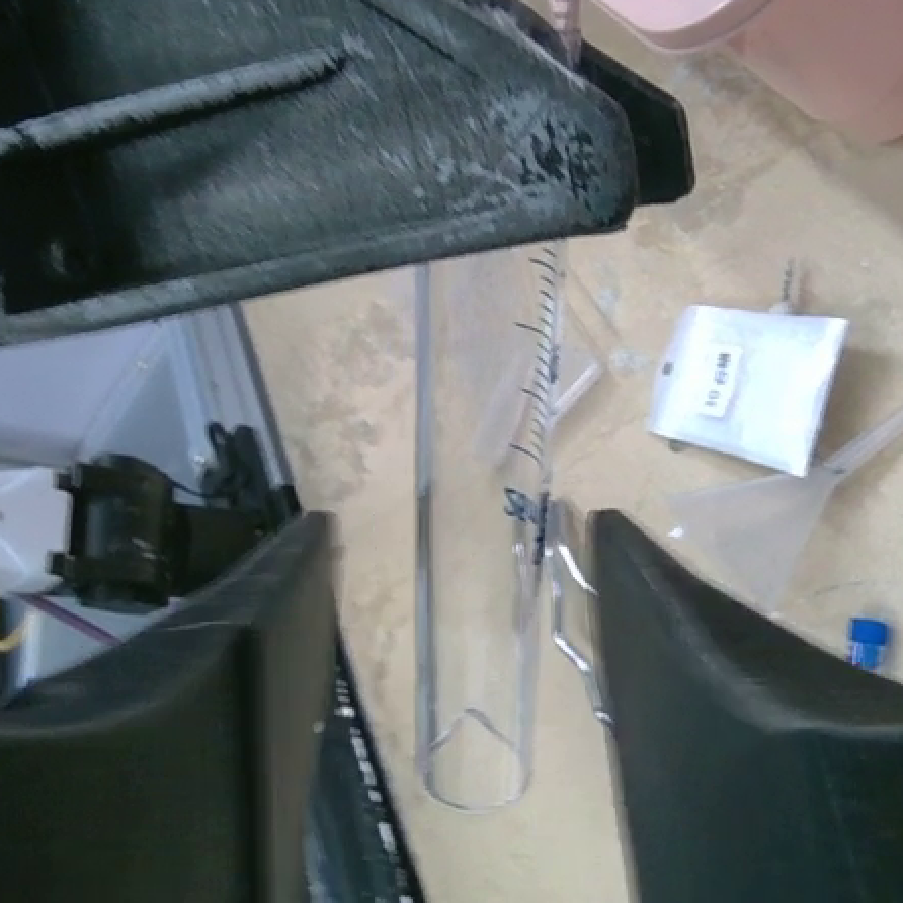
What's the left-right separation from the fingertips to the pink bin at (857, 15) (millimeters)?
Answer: Right: 118 mm.
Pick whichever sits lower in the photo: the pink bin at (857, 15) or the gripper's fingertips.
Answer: The gripper's fingertips.
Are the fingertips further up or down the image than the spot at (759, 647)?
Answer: Up.
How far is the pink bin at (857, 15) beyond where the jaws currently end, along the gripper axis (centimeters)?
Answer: 18.0 cm.
